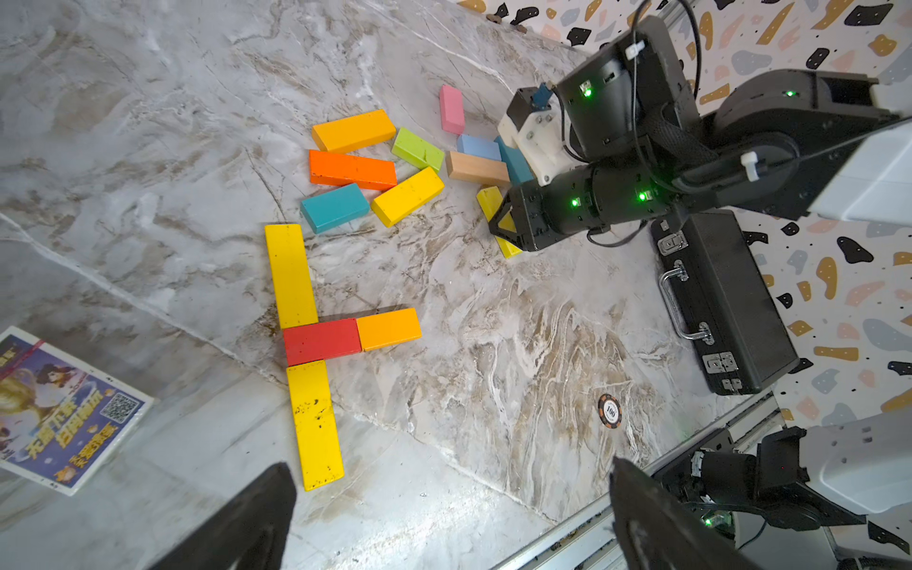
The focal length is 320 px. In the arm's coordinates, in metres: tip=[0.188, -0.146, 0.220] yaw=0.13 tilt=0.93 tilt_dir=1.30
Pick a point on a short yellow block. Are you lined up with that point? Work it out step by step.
Short yellow block: at (406, 196)
Where the gripper would land if it went straight down: (339, 445)
Offset right in the image ≈ 0.043 m
Offset up in the image ≈ 0.235 m
Image right, in the arm's axes = (cos(yaw), sin(yaw)) = (cos(0.13), sin(0.13)) = (0.992, 0.130)
Image up, in the arm's axes = (-sin(yaw), cos(yaw)) = (-0.130, 0.992)
Move = offset right × image right + offset up × image up = 0.043 × (0.992, 0.130) + 0.235 × (-0.130, 0.992) = (0.012, 0.239) m
Goal = tip + move = (0.188, -0.146) + (0.012, 0.239) = (0.200, 0.093) m
Length of the move = √(0.012² + 0.239²) = 0.239 m
Lined up (within 0.02 m)? 0.239 ≥ 0.02, so no
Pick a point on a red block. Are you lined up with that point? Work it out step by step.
Red block: at (321, 341)
Where the gripper would land if it went straight down: (339, 445)
Offset right in the image ≈ -0.024 m
Offset up in the image ≈ 0.078 m
Image right, in the arm's axes = (cos(yaw), sin(yaw)) = (cos(0.13), sin(0.13)) = (0.992, 0.130)
Image up, in the arm's axes = (-sin(yaw), cos(yaw)) = (-0.130, 0.992)
Move = offset right × image right + offset up × image up = -0.024 × (0.992, 0.130) + 0.078 × (-0.130, 0.992) = (-0.034, 0.074) m
Goal = tip + move = (0.188, -0.146) + (-0.034, 0.074) = (0.154, -0.072) m
Length of the move = √((-0.034)² + 0.074²) = 0.081 m
Lined up (within 0.02 m)? 0.081 ≥ 0.02, so no
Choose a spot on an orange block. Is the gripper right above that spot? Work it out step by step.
Orange block: at (334, 169)
Where the gripper would land if it went straight down: (339, 445)
Offset right in the image ≈ -0.034 m
Offset up in the image ≈ 0.243 m
Image right, in the arm's axes = (cos(yaw), sin(yaw)) = (cos(0.13), sin(0.13)) = (0.992, 0.130)
Image up, in the arm's axes = (-sin(yaw), cos(yaw)) = (-0.130, 0.992)
Move = offset right × image right + offset up × image up = -0.034 × (0.992, 0.130) + 0.243 × (-0.130, 0.992) = (-0.065, 0.237) m
Goal = tip + move = (0.188, -0.146) + (-0.065, 0.237) = (0.123, 0.091) m
Length of the move = √((-0.065)² + 0.237²) = 0.246 m
Lined up (within 0.02 m)? 0.246 ≥ 0.02, so no
